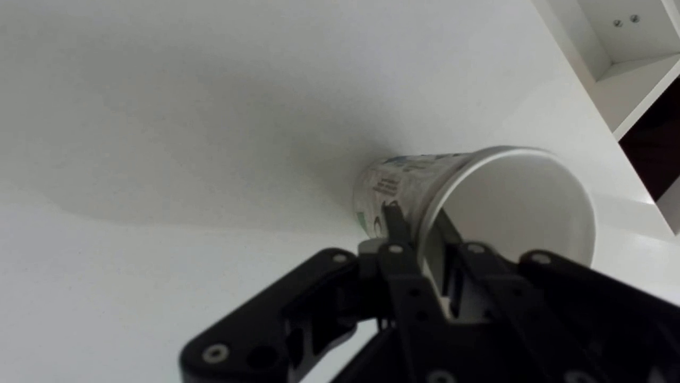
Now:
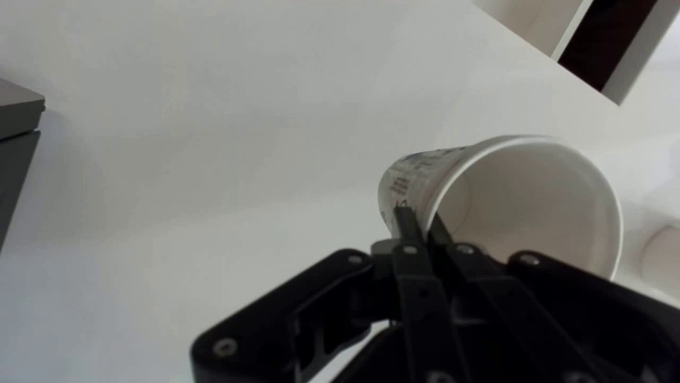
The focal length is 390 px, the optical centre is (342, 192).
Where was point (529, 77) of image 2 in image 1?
[588, 157]
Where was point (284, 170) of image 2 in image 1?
[205, 163]
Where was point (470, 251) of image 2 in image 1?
on the gripper
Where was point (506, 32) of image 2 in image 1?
[577, 86]
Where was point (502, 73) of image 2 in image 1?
[559, 138]
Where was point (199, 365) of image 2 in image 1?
on the gripper
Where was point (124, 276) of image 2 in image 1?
out of view
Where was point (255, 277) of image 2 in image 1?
[83, 336]
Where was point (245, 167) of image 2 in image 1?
[137, 134]
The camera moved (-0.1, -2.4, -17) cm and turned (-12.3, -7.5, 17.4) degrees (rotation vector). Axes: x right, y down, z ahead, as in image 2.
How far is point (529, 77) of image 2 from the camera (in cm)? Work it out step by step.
Same point in image 1: (588, 157)
Lens distortion: small
Without the rotation = (588, 157) rotated by (12.3, 7.5, -17.4) degrees = (646, -33)
Shift in x = 646 - 529 = 117 px
Pixels from centre = 646 - 342 = 304 px
Depth = (focal length · move right - pixels from centre · move ahead) / shift = (390 · (-0.1) - 304 · (-17)) / 117 = (-39 - (-5168)) / 117 = 5129 / 117 = 43.8 cm
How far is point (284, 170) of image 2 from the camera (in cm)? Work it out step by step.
Same point in image 1: (205, 163)
Lens distortion: small
Without the rotation = (205, 163) rotated by (12.3, 7.5, -17.4) degrees = (242, 115)
Shift in y = 115 - 170 = -55 px
Pixels from centre = 115 - 192 = -77 px
Depth = (focal length · move down - pixels from centre · move ahead) / shift = (390 · (-2.4) - (-77) · (-17)) / (-55) = (-936 - 1309) / (-55) = -2245 / (-55) = 40.8 cm
